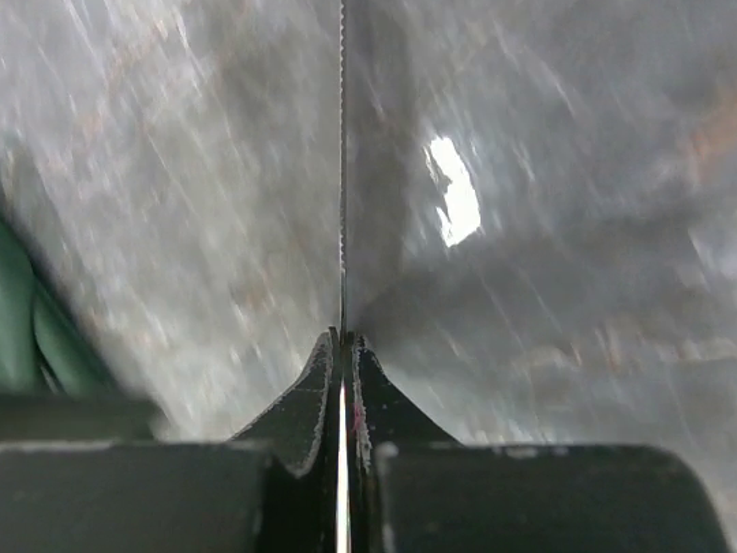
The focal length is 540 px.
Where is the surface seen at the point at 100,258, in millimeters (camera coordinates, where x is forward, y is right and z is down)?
(202, -104, -7)

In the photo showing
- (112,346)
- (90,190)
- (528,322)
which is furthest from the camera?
(112,346)

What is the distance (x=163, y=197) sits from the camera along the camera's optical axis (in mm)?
172

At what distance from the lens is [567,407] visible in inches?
5.05

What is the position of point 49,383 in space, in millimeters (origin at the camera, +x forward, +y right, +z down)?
(227, -139, 46)

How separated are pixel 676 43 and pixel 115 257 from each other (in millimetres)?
184

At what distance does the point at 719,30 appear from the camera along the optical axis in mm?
90

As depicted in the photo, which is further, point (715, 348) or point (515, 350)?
point (515, 350)

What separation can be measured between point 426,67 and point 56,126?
14.4 centimetres

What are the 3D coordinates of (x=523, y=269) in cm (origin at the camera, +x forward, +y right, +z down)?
(12.1, 3.5, -0.2)

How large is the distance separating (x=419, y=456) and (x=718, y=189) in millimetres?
92

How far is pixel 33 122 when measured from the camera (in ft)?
0.631

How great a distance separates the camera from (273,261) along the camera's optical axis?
158mm

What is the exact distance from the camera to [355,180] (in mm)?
134

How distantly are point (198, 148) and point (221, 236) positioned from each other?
0.028 m

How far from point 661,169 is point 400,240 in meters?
0.059

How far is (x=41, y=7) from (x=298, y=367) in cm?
14.4

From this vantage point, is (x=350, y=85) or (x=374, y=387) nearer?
(x=374, y=387)

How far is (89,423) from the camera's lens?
148 mm

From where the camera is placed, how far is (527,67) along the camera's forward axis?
0.106 meters

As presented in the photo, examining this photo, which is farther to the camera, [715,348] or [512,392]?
[512,392]

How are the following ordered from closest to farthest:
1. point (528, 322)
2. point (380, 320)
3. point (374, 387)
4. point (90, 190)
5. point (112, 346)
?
point (374, 387) → point (528, 322) → point (380, 320) → point (90, 190) → point (112, 346)

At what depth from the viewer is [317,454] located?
2.82 inches
